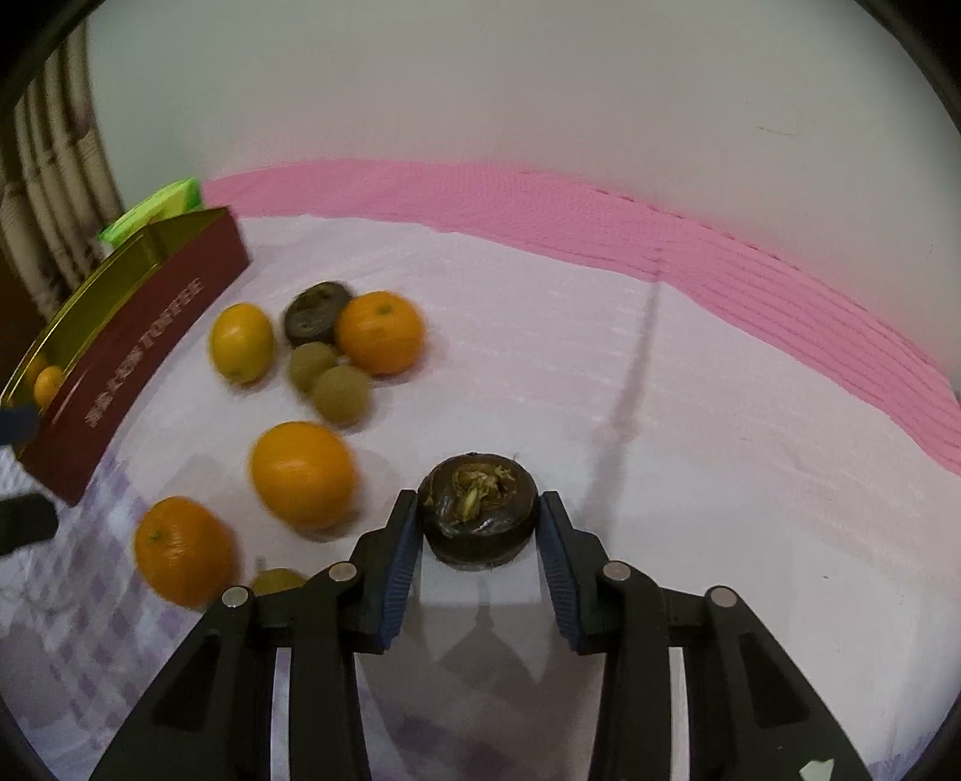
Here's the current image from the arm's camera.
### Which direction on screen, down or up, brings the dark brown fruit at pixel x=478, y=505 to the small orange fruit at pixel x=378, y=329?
up

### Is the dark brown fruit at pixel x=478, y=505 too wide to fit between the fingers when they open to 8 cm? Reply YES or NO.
NO

